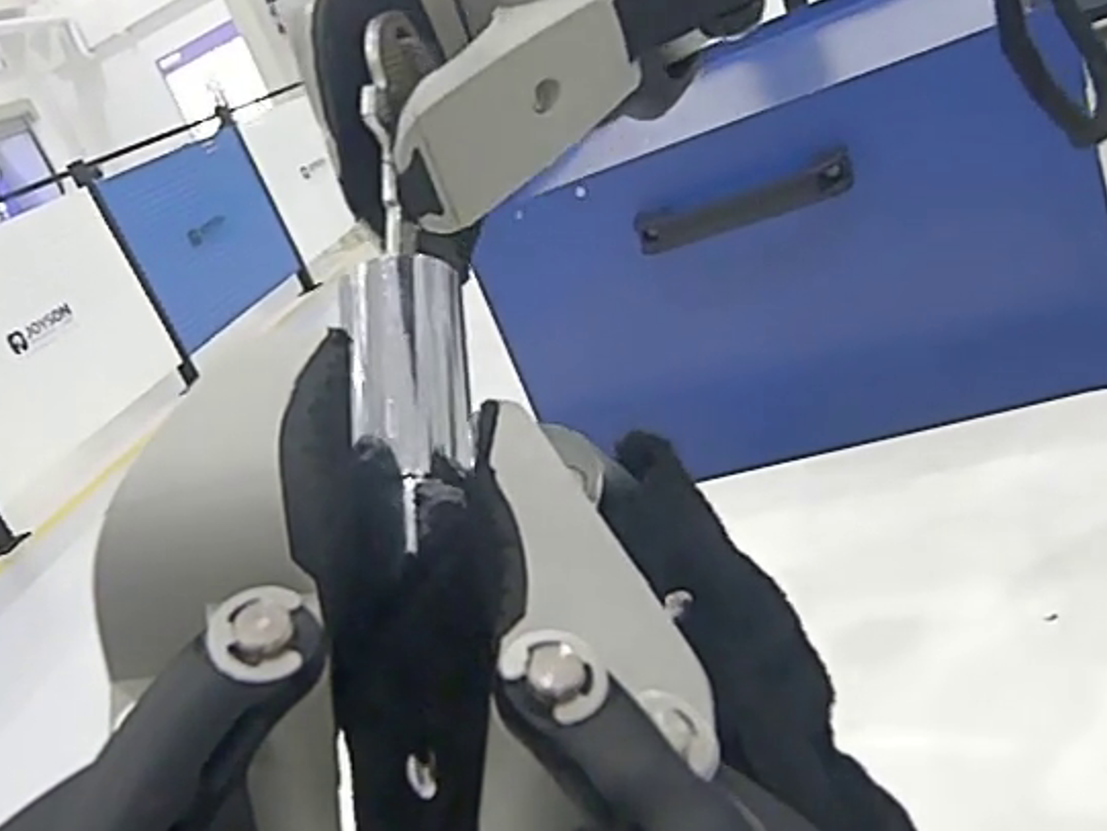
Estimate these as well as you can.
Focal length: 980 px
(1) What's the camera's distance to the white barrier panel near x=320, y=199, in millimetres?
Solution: 6279
